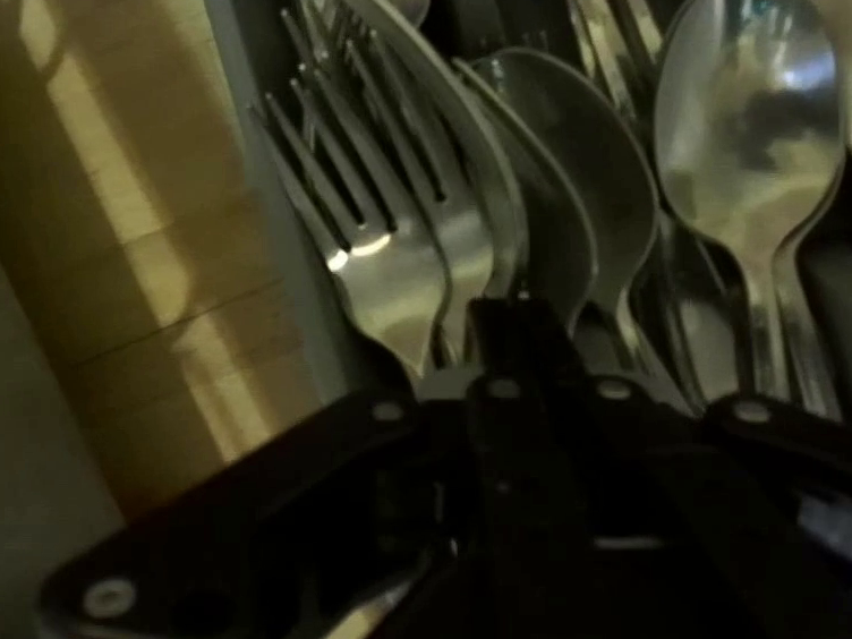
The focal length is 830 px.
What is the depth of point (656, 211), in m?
0.20
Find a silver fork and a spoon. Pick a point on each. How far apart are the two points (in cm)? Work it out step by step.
Silver fork: pixel (366, 226), depth ≈ 18.9 cm
Spoon: pixel (749, 110), depth ≈ 18.1 cm
Gap across the image ≈ 8.7 cm
Depth gap = 18.9 - 18.1 = 0.8 cm
Total distance = sqrt(gap across the image^2 + depth gap^2) = sqrt(8.7^2 + 0.8^2) = 8.7 cm
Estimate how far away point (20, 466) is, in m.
0.16
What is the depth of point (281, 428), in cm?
23.5
